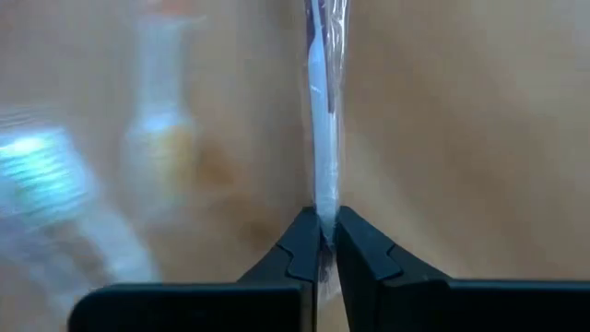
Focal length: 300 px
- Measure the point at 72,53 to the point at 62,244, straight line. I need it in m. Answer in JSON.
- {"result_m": 0.069}
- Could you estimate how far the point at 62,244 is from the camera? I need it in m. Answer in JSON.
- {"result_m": 0.110}
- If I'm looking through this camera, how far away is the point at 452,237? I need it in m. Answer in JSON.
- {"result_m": 0.109}
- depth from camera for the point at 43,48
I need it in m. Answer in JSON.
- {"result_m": 0.103}
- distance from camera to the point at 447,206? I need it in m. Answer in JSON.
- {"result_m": 0.108}
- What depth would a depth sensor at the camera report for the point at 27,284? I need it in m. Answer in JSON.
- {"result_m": 0.112}
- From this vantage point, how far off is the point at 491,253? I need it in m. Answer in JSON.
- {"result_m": 0.110}
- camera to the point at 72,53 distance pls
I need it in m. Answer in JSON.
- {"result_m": 0.103}
